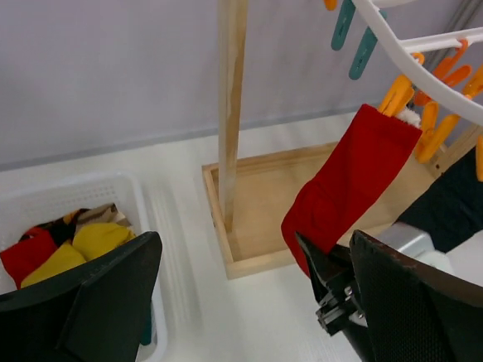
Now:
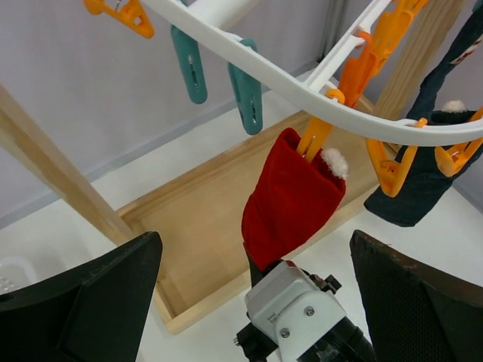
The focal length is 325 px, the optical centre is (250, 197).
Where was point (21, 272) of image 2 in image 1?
[128, 185]
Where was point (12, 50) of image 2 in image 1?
[188, 15]
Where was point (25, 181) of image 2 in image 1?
[141, 122]
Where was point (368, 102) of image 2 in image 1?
[441, 143]
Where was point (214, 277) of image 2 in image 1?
[272, 244]
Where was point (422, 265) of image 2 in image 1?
on the gripper
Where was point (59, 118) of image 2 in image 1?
[190, 79]
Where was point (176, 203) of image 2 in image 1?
[254, 177]
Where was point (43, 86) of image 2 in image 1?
[193, 49]
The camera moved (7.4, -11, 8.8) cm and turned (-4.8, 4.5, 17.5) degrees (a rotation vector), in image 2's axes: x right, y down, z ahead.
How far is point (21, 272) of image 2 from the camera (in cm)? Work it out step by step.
Same point in image 1: (128, 185)
Lens distortion: small
With the camera's turn undone = (128, 185) rotated by (4.8, -4.5, -17.5) degrees = (96, 200)
Shift in x = 96 - 21 = 75 px
Pixels from centre = 96 - 250 = -154 px
Depth = (focal length · move right - pixels from centre · move ahead) / shift = (325 · 7.4 - (-154) · 8.8) / 75 = (2405 - (-1355.2)) / 75 = 3760.2 / 75 = 50.1 cm
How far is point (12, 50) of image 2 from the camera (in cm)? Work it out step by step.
Same point in image 1: (188, 15)
Lens distortion: small
With the camera's turn undone = (188, 15) rotated by (4.8, -4.5, -17.5) degrees = (97, 6)
Shift in x = 97 - 12 = 85 px
Pixels from centre = 97 - 250 = -153 px
Depth = (focal length · move right - pixels from centre · move ahead) / shift = (325 · 7.4 - (-153) · 8.8) / 85 = (2405 - (-1346.4)) / 85 = 3751.4 / 85 = 44.1 cm
